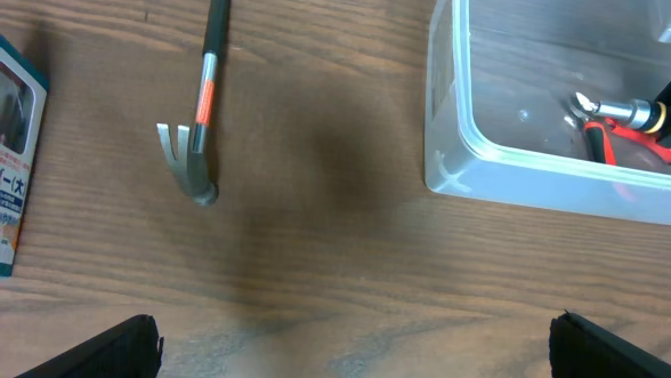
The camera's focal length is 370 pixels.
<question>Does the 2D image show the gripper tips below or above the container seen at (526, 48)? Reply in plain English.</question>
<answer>In the 2D image, the gripper tips are below the container seen at (526, 48).</answer>
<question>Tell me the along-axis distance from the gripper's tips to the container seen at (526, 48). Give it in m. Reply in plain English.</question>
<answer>Moving straight along its axis, the tool tip reaches the level of the container seen at (526, 48) after 0.291 m.</answer>
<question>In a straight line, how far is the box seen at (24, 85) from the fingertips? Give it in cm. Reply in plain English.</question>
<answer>Measured at the fingertips, my distance to the box seen at (24, 85) is 27.3 cm.</answer>
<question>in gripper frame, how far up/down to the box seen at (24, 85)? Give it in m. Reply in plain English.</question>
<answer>The gripper's vertical error to the box seen at (24, 85), expressed in its own frame, is 0.037 m up.</answer>
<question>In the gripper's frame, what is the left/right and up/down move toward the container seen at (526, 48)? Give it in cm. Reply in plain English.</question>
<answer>The sideways and vertical offset from the gripper's axis to the container seen at (526, 48) is 14.4 cm right and 5.0 cm up.</answer>
